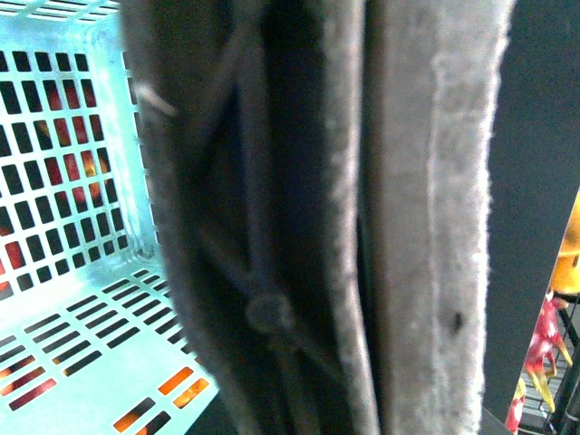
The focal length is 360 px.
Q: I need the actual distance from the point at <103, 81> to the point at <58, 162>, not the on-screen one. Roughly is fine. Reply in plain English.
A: Estimated: 7 cm.
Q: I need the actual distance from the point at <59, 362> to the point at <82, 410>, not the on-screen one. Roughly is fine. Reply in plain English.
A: Estimated: 5 cm.
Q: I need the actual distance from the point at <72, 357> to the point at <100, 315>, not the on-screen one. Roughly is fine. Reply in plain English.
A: Estimated: 4 cm.
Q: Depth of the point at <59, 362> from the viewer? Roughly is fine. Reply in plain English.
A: Roughly 24 cm.
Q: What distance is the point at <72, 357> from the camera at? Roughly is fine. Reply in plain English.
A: Close to 25 cm.
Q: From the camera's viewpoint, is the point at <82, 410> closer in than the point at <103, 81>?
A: Yes
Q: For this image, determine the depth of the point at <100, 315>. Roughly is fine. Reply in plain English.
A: I'd estimate 28 cm.
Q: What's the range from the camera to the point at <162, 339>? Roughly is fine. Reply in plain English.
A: I'd say 26 cm.
